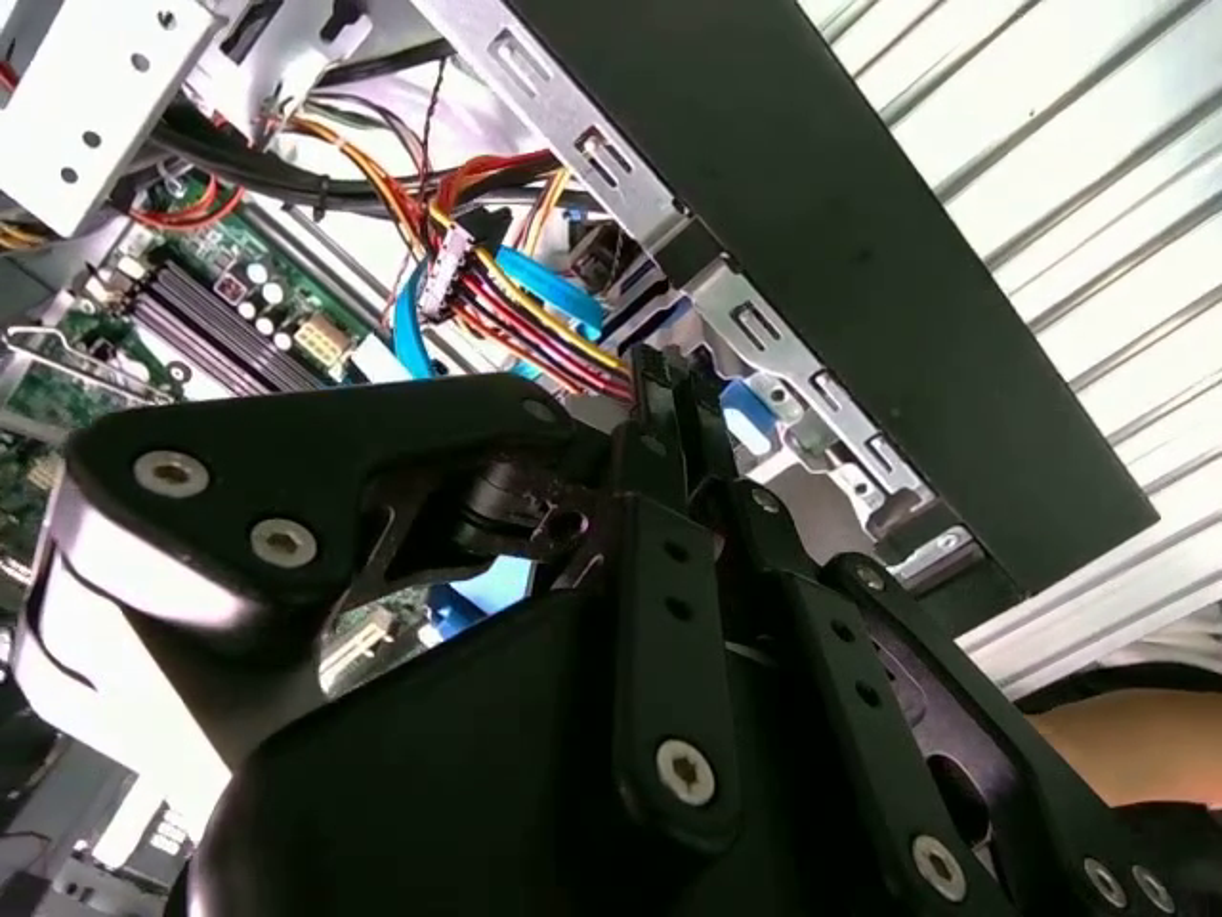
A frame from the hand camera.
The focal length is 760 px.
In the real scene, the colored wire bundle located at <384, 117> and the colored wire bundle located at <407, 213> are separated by 2.3 inches, point to point.
